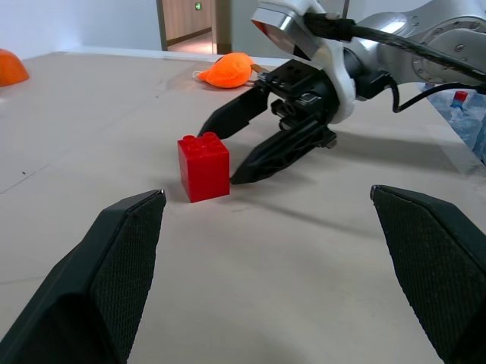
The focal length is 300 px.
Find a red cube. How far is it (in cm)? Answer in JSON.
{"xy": [203, 155], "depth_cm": 20.6}
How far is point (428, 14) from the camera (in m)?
0.237
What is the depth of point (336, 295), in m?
0.156
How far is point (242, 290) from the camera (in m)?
0.158
